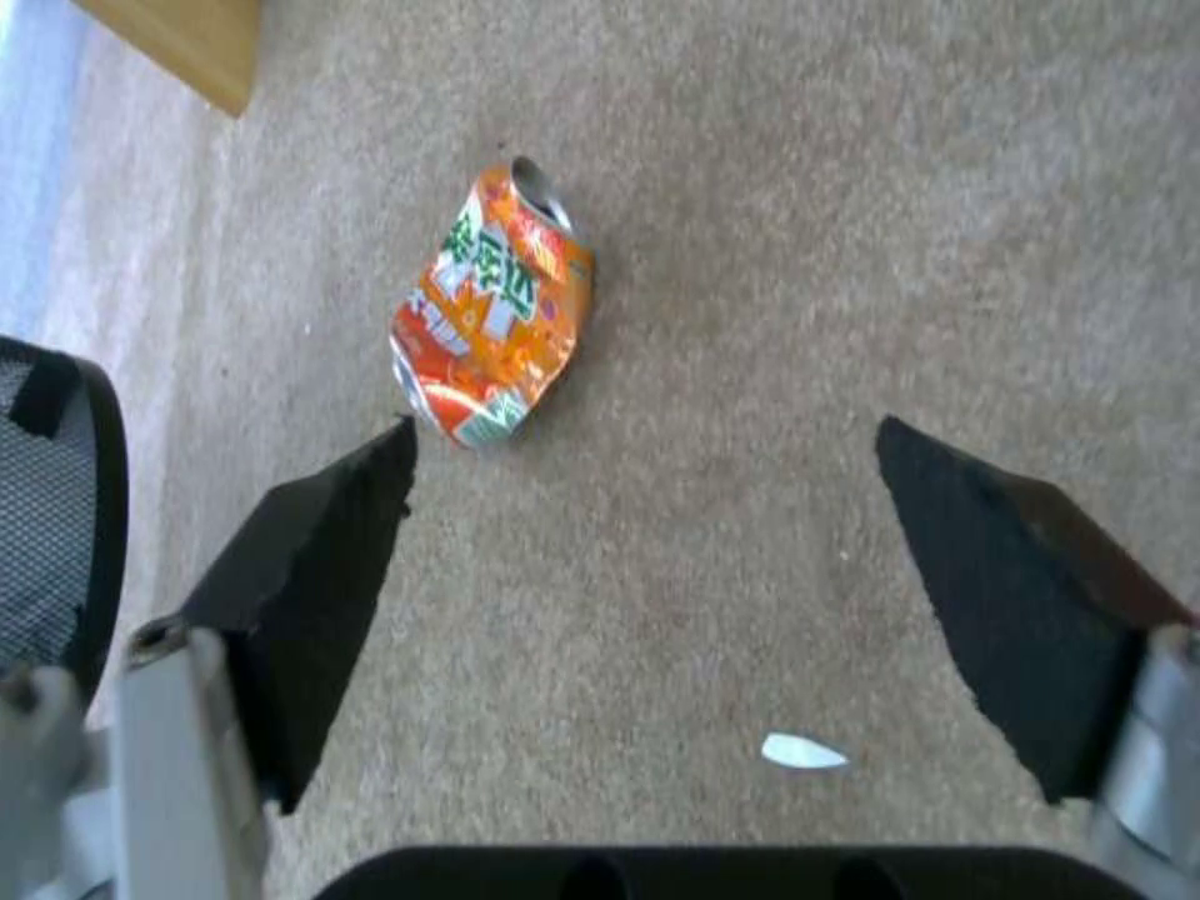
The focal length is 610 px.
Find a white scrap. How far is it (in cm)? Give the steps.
Position in the image: (805, 753)
Edges: (761, 745), (847, 762)
Size in the image = sqrt((847 - 761)^2 + (762 - 745)^2) = 88 px
Actual size: about 3.0 cm
Distance = focal length * actual size / size in the image = 610 * 3.0 / 88 = 20.8 cm
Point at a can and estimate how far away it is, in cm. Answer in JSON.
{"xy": [490, 321], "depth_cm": 30.3}
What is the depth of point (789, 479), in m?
0.240
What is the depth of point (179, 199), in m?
0.648
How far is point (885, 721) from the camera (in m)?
0.208
